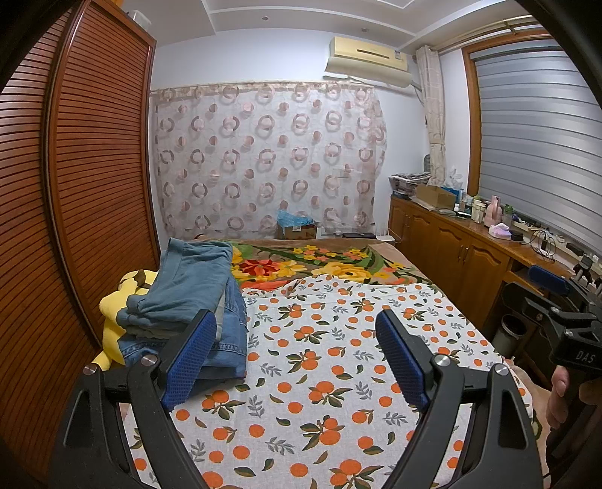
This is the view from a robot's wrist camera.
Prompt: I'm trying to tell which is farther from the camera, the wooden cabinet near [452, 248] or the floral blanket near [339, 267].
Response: wooden cabinet

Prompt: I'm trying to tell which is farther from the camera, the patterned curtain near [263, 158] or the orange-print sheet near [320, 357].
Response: patterned curtain

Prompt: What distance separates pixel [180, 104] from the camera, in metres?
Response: 1.70

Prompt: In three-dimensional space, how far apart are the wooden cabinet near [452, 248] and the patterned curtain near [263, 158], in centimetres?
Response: 178

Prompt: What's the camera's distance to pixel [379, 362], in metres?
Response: 0.36

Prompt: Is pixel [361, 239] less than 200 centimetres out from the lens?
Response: Yes

